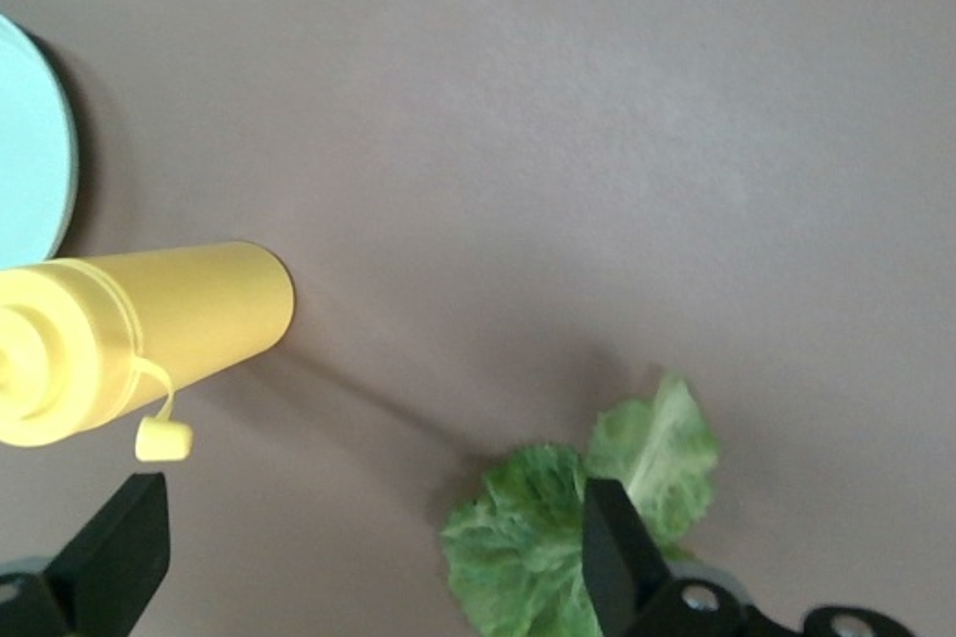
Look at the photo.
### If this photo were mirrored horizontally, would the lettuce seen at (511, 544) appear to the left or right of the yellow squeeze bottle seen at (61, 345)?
left

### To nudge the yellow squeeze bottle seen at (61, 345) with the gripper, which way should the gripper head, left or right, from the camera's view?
left

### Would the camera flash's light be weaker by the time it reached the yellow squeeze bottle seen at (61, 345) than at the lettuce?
no

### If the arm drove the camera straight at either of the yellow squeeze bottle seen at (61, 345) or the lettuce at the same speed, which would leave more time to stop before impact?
the lettuce

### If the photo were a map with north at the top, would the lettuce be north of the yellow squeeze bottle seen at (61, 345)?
no

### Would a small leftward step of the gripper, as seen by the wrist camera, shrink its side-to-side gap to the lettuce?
no

